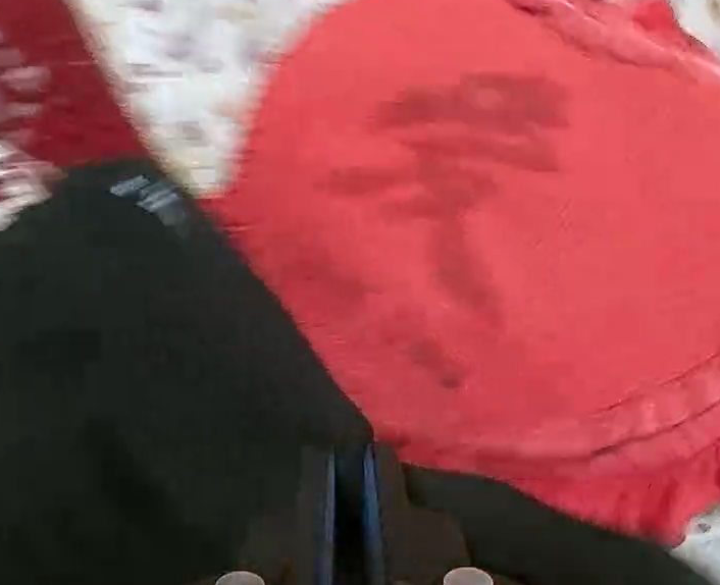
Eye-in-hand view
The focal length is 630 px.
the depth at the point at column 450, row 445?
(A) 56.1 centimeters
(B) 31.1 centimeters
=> (B) 31.1 centimeters
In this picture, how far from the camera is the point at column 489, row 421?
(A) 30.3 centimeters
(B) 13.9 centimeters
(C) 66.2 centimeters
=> (A) 30.3 centimeters
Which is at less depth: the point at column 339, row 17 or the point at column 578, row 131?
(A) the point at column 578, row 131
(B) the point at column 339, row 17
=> (A) the point at column 578, row 131
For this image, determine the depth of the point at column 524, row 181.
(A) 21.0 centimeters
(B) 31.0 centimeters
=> (B) 31.0 centimeters
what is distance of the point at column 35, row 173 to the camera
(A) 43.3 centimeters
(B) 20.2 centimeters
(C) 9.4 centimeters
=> (A) 43.3 centimeters
